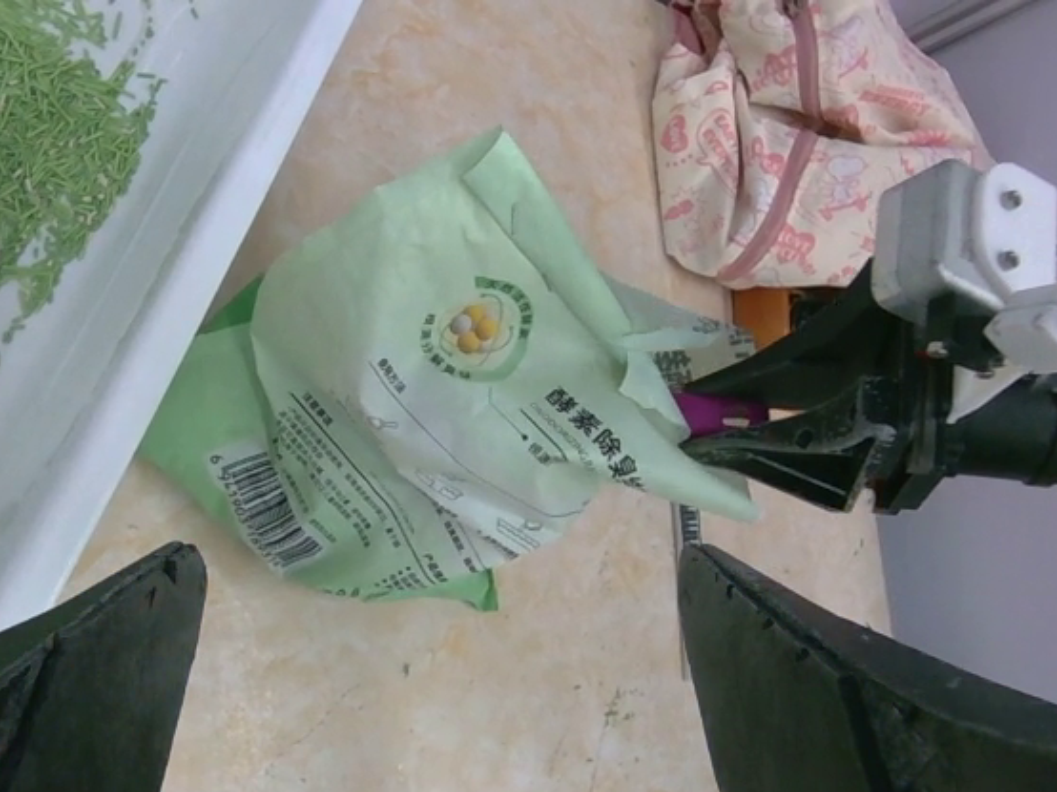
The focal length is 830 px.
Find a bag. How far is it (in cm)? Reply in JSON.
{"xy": [804, 109], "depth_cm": 66.4}
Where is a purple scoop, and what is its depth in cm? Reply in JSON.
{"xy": [714, 415], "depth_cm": 38.1}
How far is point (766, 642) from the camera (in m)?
0.11
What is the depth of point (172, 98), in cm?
43.0
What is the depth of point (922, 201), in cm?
24.2
